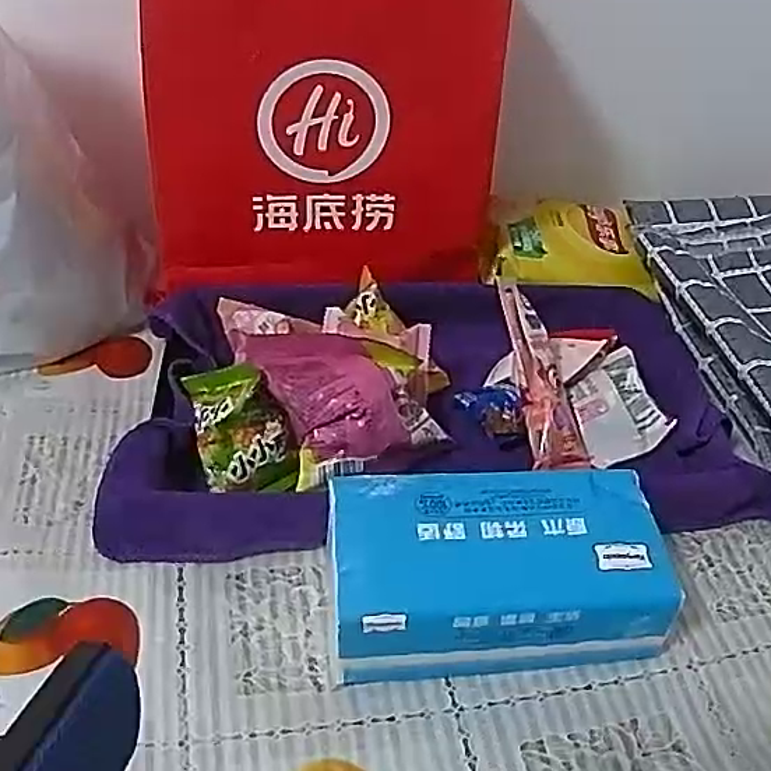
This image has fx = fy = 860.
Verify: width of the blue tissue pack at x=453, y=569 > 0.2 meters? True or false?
False
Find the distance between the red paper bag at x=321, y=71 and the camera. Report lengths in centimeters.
49.2 centimeters
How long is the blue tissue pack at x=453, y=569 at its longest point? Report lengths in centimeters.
15.2 centimeters
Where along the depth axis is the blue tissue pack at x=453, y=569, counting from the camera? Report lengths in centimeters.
36.6 centimeters
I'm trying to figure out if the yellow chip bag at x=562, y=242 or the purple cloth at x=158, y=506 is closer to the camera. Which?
The purple cloth
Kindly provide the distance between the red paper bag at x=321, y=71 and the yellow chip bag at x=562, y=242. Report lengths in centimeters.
23.5 centimeters
